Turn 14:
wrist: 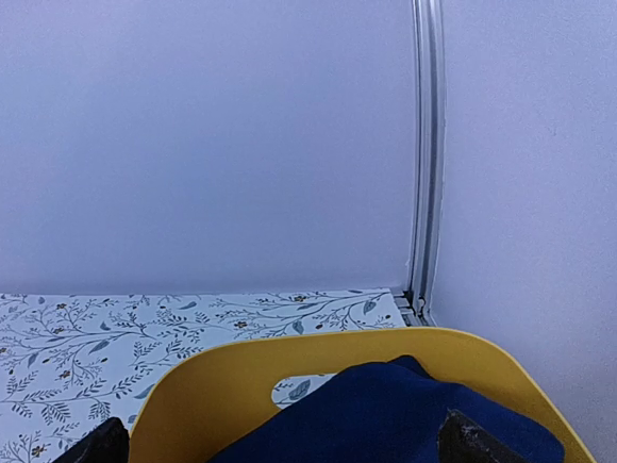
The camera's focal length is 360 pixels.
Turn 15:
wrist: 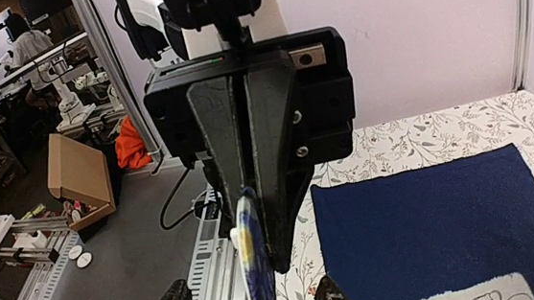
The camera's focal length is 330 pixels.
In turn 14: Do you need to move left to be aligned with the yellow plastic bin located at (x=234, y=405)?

yes

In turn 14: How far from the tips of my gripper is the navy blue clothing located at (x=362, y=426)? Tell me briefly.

The gap is 96 mm.

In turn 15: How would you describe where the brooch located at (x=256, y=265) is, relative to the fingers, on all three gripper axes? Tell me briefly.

1 mm to the right, 19 mm up and 5 mm back, gripper frame.

